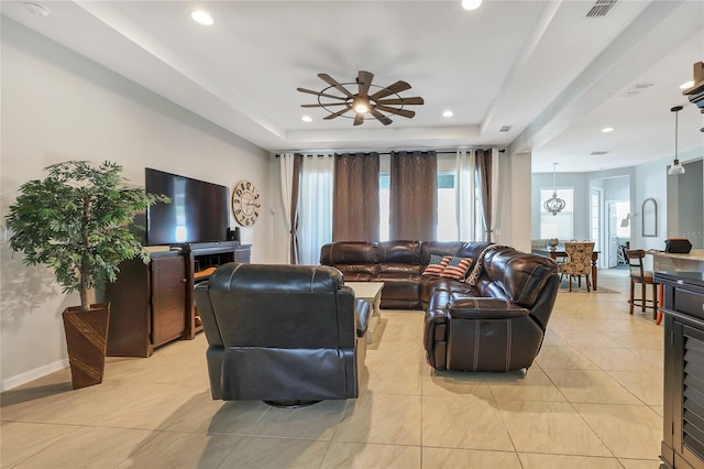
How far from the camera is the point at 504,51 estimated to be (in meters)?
3.29

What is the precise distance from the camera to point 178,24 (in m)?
2.88

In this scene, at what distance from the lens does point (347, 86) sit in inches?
163

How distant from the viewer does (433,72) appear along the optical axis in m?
3.79

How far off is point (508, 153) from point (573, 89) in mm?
2781

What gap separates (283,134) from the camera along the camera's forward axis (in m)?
5.99

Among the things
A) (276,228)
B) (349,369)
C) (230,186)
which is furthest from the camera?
(276,228)

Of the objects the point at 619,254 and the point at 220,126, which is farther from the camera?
the point at 619,254

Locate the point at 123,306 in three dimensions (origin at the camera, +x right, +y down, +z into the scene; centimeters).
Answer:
(-212, 67, 316)

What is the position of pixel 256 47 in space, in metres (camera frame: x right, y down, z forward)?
(-0.91, -1.79, 3.27)

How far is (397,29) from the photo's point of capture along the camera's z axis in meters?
2.96

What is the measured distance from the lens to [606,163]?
327 inches

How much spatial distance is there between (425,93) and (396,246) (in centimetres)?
257

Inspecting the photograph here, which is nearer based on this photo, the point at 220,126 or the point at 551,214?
the point at 220,126

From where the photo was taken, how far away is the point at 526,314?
257 centimetres

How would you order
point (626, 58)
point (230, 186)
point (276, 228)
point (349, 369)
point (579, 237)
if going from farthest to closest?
point (579, 237) → point (276, 228) → point (230, 186) → point (626, 58) → point (349, 369)

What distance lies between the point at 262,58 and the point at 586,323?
4.86m

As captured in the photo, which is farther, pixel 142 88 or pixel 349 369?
pixel 142 88

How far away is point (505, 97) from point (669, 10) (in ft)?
6.01

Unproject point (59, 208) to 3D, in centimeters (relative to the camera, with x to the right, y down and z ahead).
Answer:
(-201, -18, 234)

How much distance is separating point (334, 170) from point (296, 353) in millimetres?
5051

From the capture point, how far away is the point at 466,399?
2.33 m

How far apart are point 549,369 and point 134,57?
178 inches
